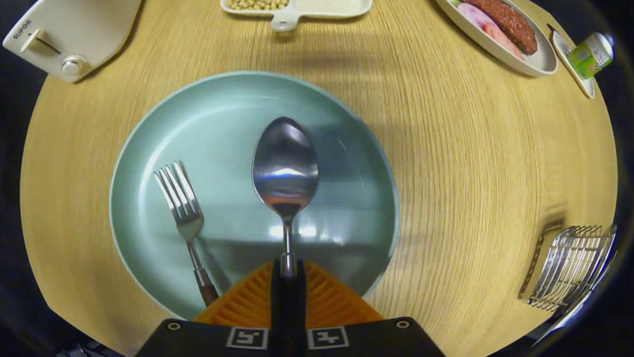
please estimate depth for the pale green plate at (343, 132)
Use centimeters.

about 16.7 cm

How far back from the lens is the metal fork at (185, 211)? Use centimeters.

about 16.8 cm

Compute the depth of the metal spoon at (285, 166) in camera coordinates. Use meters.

about 0.153 m

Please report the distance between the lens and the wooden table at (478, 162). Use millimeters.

about 184 mm

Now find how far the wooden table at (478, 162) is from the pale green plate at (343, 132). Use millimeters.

about 128 mm

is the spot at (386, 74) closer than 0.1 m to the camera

no

